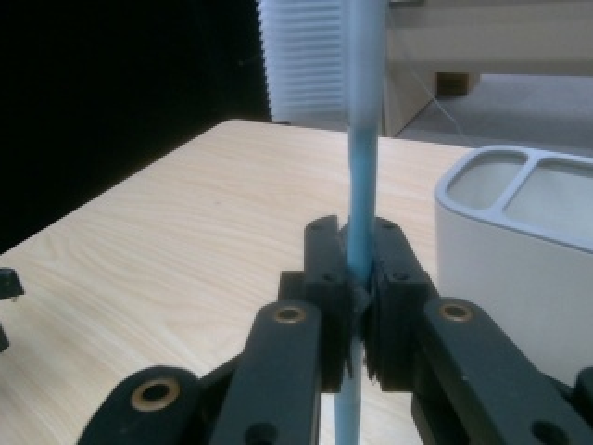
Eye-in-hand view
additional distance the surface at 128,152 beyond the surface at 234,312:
957 millimetres
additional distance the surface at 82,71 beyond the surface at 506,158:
886 millimetres
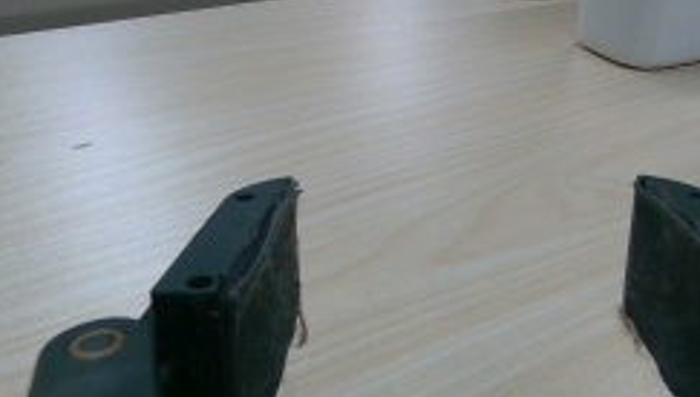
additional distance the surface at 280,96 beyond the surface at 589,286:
137 millimetres
